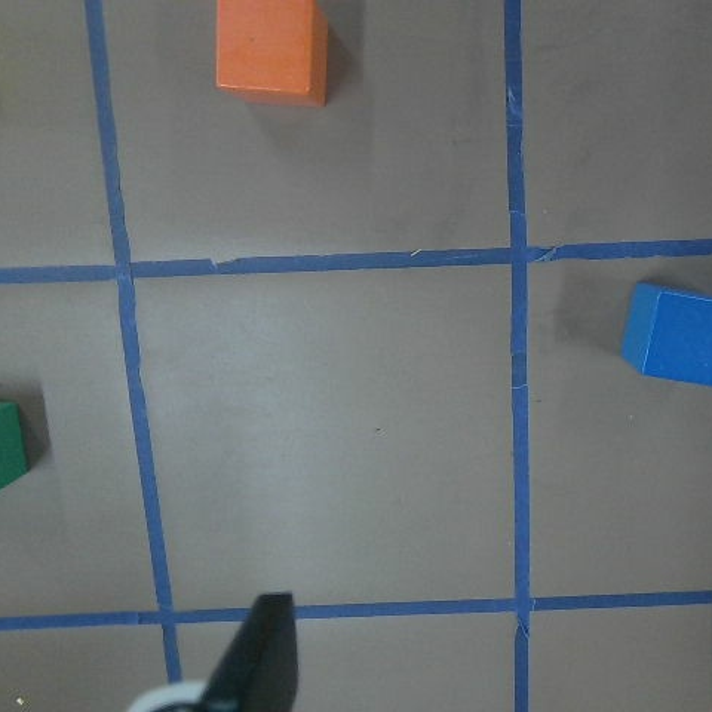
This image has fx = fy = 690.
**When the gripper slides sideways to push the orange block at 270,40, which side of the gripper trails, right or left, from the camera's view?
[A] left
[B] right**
B

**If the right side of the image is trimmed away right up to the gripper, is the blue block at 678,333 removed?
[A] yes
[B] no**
A

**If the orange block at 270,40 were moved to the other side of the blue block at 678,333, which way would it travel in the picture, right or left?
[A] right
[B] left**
A

